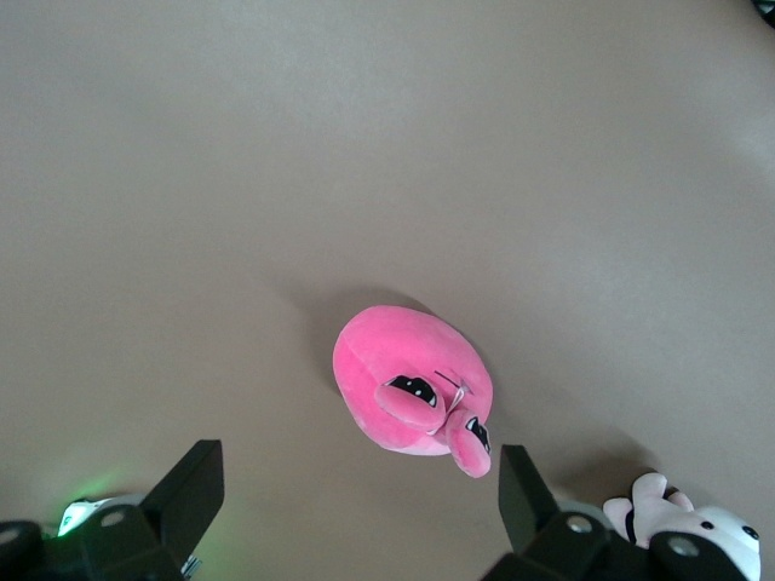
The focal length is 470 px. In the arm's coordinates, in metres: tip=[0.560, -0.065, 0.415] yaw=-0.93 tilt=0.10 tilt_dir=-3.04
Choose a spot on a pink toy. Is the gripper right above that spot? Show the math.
Pink toy: pixel (412, 392)
Spot straight below the gripper: (399, 289)
Gap right in the image ≈ 0.015 m
Gap up in the image ≈ -0.065 m
Image right, in the arm's axes = (cos(yaw), sin(yaw)) = (cos(-0.93), sin(-0.93)) = (0.598, -0.802)
Image up, in the arm's axes = (-sin(yaw), cos(yaw)) = (0.802, 0.598)
Move = gap right × image right + gap up × image up = 0.015 × (0.598, -0.802) + (-0.065) × (0.802, 0.598) = (-0.043, -0.051) m
Goal = tip + move = (0.560, -0.065) + (-0.043, -0.051) = (0.517, -0.116) m
Distance to move = √((-0.043)² + (-0.051)²) = 0.067 m
Lined up (within 0.02 m)? 0.067 ≥ 0.02, so no
